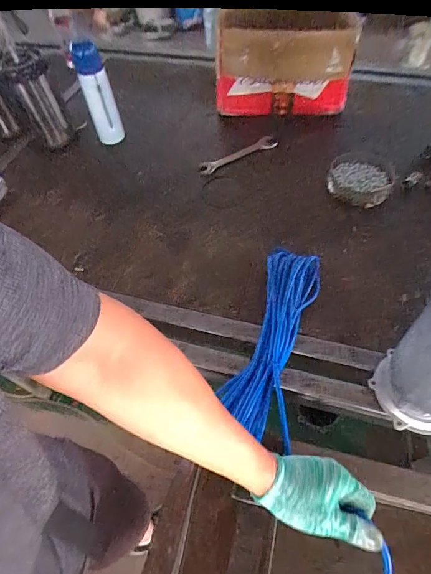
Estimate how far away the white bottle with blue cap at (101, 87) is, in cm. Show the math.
Opposite edges: (81, 40), (115, 145)
Real span ≈ 27.7 cm
Span in pixels = √((115 − 81)² + (145 − 40)²) = 110 px
Focal length ≈ 360 px
Distance from the camera = focal length × real span / span in pixels = 360 × 27.7 / 110 = 90.7 cm
